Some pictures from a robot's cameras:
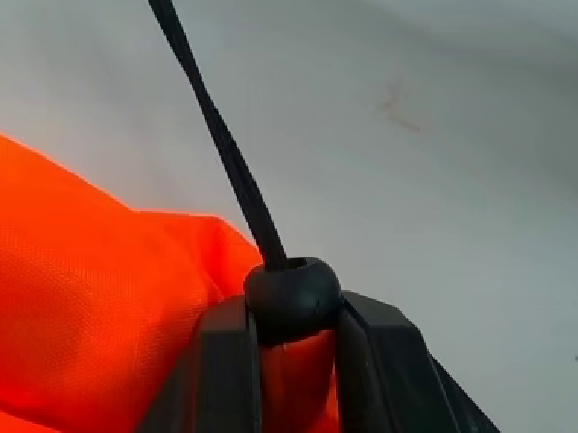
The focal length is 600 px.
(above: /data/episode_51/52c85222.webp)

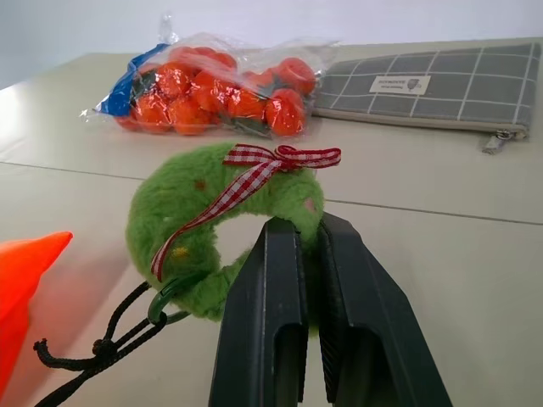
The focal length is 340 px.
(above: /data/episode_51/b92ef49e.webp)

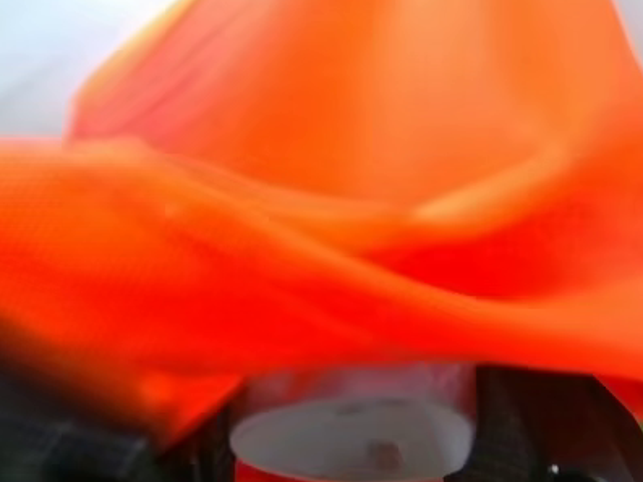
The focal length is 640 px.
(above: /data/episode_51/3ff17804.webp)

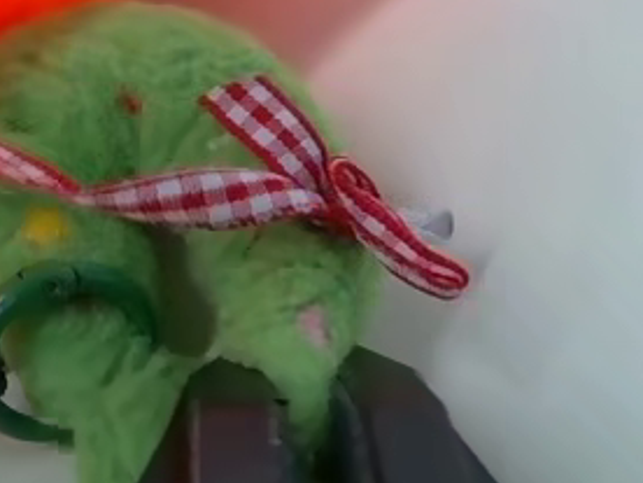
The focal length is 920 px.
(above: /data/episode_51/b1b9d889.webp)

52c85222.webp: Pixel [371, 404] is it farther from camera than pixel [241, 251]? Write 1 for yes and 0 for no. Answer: 0
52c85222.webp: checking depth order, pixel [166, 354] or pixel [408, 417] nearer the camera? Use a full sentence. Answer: In the comparison between pixel [166, 354] and pixel [408, 417], the closer to the camera is pixel [408, 417].
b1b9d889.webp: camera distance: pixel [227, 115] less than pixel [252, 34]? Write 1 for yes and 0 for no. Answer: 1
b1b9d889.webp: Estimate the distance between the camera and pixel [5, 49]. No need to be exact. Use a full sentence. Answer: Pixel [5, 49] has a depth from the camera of 11cm.
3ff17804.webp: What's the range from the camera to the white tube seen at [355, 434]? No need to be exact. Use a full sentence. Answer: The scene depth at the white tube seen at [355, 434] is 7cm.
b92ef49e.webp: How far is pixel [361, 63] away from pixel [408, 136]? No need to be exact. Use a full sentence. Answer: Pixel [361, 63] and pixel [408, 136] sit about 11cm from each other.
